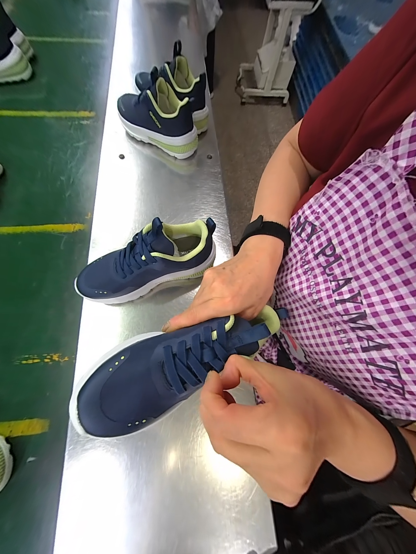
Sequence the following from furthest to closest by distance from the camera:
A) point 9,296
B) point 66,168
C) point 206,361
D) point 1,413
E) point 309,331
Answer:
point 66,168
point 9,296
point 1,413
point 309,331
point 206,361

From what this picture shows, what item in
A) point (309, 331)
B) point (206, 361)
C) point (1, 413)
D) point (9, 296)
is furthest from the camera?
point (9, 296)

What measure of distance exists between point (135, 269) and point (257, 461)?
222 mm

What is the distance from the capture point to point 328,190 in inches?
7.10

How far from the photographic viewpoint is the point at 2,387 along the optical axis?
288 millimetres

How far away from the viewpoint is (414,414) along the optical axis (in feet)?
0.493

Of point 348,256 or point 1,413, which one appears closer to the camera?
point 348,256

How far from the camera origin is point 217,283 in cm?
18.9

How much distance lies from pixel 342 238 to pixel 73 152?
22.78 inches

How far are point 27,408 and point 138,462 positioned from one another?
0.199 m

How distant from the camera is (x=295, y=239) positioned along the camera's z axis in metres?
0.219

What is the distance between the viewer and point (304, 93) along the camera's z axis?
141.2cm

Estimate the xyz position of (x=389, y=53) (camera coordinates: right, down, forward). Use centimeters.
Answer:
(14.4, -17.7, 14.2)

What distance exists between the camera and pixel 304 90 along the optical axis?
1407mm

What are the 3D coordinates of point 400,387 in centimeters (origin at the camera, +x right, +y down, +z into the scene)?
(15.6, 8.9, 14.5)

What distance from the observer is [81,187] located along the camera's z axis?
405 millimetres

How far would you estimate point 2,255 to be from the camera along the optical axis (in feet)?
1.142

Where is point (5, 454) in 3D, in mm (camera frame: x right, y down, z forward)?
(-283, 249, 251)

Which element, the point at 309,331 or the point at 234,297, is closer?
the point at 234,297

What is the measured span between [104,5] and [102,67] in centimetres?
34.2

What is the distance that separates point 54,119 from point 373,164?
2.236 ft

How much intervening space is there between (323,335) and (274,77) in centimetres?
211.8

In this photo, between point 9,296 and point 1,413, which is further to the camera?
point 9,296
